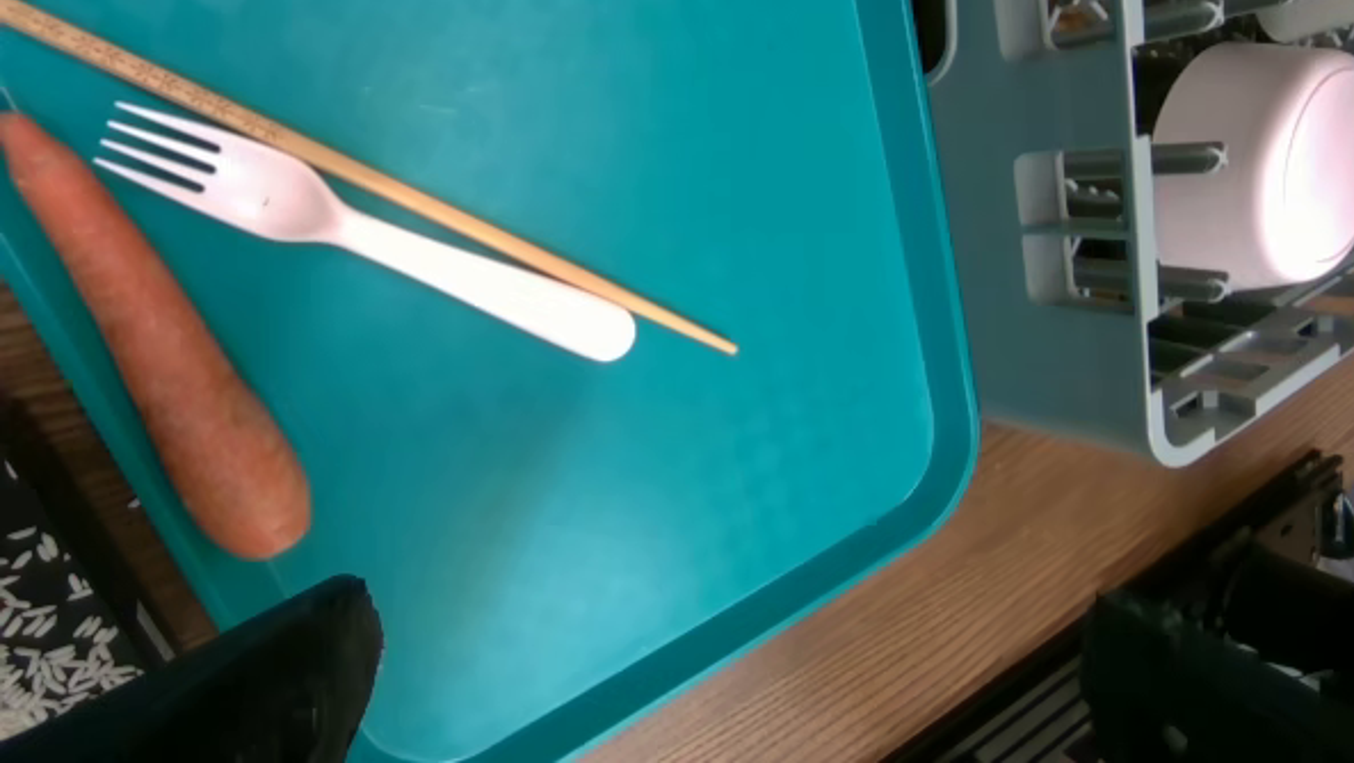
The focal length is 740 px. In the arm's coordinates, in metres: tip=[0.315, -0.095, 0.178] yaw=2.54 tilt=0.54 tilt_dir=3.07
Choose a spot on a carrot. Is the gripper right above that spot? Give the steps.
Carrot: pixel (231, 464)
Spot straight below the gripper: (483, 358)
Gap right in the image ≈ -0.074 m
Gap up in the image ≈ -0.020 m
Image right, in the arm's axes = (cos(yaw), sin(yaw)) = (cos(2.54), sin(2.54)) = (-0.824, 0.566)
Image up, in the arm's axes = (-sin(yaw), cos(yaw)) = (-0.566, -0.824)
Move = gap right × image right + gap up × image up = -0.074 × (-0.824, 0.566) + (-0.020) × (-0.566, -0.824) = (0.072, -0.025) m
Goal = tip + move = (0.315, -0.095) + (0.072, -0.025) = (0.387, -0.120) m
Length of the move = √(0.072² + (-0.025)²) = 0.076 m
Lined up (within 0.02 m)? 0.076 ≥ 0.02, so no
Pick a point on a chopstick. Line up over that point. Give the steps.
Chopstick: pixel (37, 23)
Spot straight below the gripper: (483, 358)
Gap right in the image ≈ -0.104 m
Gap up in the image ≈ 0.096 m
Image right, in the arm's axes = (cos(yaw), sin(yaw)) = (cos(2.54), sin(2.54)) = (-0.824, 0.566)
Image up, in the arm's axes = (-sin(yaw), cos(yaw)) = (-0.566, -0.824)
Move = gap right × image right + gap up × image up = -0.104 × (-0.824, 0.566) + 0.096 × (-0.566, -0.824) = (0.031, -0.138) m
Goal = tip + move = (0.315, -0.095) + (0.031, -0.138) = (0.346, -0.233) m
Length of the move = √(0.031² + (-0.138)²) = 0.141 m
Lined up before the move (within 0.02 m)? 0.141 ≥ 0.02, so no
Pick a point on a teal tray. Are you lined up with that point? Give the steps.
Teal tray: pixel (647, 97)
Spot straight below the gripper: (483, 358)
Gap right in the image ≈ 0.061 m
Gap up in the image ≈ 0.091 m
Image right, in the arm's axes = (cos(yaw), sin(yaw)) = (cos(2.54), sin(2.54)) = (-0.824, 0.566)
Image up, in the arm's axes = (-sin(yaw), cos(yaw)) = (-0.566, -0.824)
Move = gap right × image right + gap up × image up = 0.061 × (-0.824, 0.566) + 0.091 × (-0.566, -0.824) = (-0.102, -0.040) m
Goal = tip + move = (0.315, -0.095) + (-0.102, -0.040) = (0.213, -0.135) m
Length of the move = √((-0.102)² + (-0.040)²) = 0.110 m
Lined up (within 0.02 m)? 0.110 ≥ 0.02, so no
